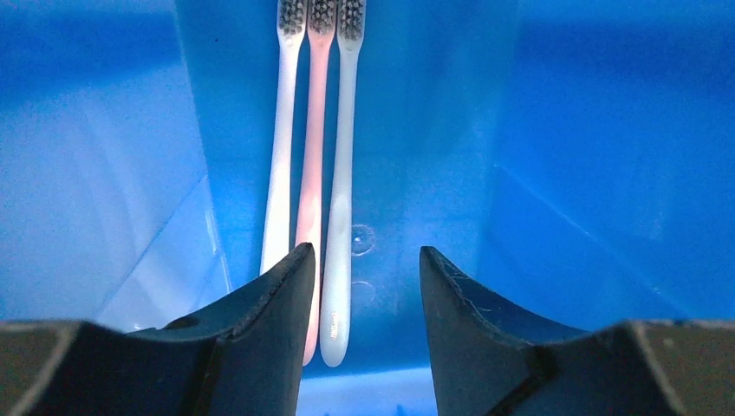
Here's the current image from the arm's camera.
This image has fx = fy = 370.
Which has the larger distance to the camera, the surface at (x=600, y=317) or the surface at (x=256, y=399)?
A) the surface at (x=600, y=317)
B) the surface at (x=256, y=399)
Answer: A
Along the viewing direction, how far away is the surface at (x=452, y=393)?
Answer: 4 inches
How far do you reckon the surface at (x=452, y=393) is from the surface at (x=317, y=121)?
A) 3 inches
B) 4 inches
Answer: B
